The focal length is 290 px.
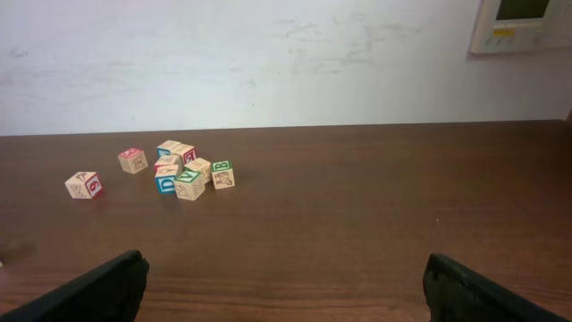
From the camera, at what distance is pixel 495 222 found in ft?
1.159

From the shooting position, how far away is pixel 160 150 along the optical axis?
0.500m

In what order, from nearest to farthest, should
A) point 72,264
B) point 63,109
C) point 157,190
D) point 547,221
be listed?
1. point 72,264
2. point 547,221
3. point 157,190
4. point 63,109

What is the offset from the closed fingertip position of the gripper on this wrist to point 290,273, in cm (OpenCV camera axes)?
(0.8, 8.3, 20.5)

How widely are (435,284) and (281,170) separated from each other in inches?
15.48

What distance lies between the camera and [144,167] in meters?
0.502

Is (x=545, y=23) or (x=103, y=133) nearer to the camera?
(x=545, y=23)

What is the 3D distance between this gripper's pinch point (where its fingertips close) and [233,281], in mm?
224

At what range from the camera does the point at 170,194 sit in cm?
43.1

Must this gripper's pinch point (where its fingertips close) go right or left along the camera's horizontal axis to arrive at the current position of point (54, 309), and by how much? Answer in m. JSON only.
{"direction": "left", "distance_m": 0.047}

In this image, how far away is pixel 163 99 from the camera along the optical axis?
24.06 inches

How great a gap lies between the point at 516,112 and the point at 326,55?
426 millimetres

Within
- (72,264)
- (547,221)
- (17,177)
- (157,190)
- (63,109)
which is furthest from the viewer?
(63,109)

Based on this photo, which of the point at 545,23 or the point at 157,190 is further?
the point at 545,23

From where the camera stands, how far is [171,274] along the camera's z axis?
30.5 centimetres

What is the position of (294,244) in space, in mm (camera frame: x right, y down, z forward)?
(13, 98, 335)

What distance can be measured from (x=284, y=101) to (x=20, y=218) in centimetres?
46.9

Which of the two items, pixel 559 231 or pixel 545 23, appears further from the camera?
pixel 545 23

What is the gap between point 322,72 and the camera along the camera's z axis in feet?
1.889

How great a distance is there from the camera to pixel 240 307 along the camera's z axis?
26.9cm

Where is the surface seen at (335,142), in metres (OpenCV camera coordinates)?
(0.100, -0.033, 0.559)

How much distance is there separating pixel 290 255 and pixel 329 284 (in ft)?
0.178

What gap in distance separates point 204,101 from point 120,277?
0.566m

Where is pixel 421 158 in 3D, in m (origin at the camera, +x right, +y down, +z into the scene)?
(0.236, -0.002, 0.495)

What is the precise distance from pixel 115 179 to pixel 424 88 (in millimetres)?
601

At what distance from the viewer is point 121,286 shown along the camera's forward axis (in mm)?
82

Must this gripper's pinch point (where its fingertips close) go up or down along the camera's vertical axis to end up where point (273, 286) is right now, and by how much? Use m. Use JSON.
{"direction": "down", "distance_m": 0.091}
